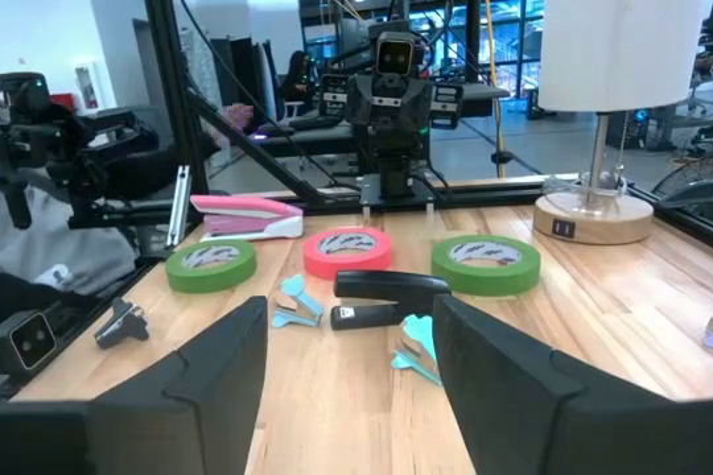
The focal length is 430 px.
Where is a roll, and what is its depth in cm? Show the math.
Pixel: (509, 279)
Edge pixels: (432, 265), (539, 265)
Span in pixels = 539 - 432 = 107 px
Physical span ≈ 11.3 cm
Distance = focal length × physical span / span in pixels = 430 × 11.3 / 107 = 45.4 cm
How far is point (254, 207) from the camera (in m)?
0.667
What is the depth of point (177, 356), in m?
0.071
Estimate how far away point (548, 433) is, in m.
0.064
